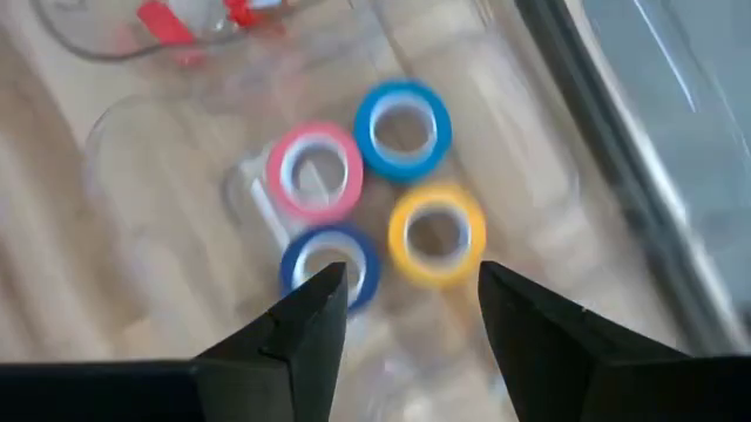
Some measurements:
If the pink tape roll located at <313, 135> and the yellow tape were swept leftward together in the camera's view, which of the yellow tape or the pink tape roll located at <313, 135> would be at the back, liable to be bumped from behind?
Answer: the yellow tape
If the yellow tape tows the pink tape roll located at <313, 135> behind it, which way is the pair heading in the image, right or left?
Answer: right
